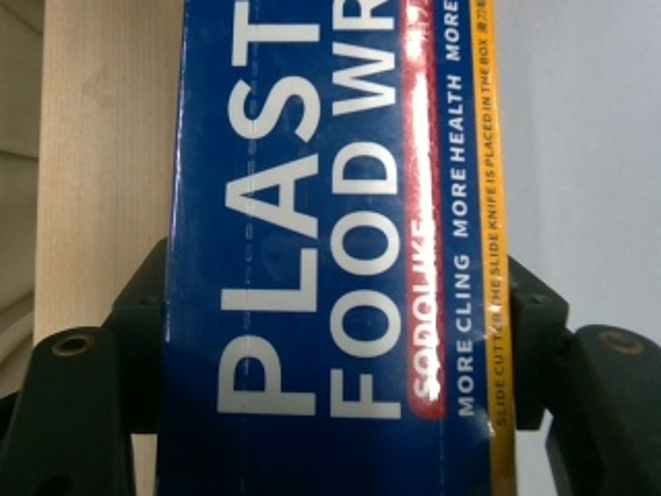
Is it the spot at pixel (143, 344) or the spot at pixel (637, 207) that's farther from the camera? the spot at pixel (637, 207)
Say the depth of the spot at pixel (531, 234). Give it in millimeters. approximately 171 millimeters
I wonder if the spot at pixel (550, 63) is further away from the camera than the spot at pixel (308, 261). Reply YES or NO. YES
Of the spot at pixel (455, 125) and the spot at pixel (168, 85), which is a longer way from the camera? the spot at pixel (168, 85)
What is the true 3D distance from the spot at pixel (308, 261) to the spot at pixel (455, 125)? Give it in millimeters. approximately 34 millimeters
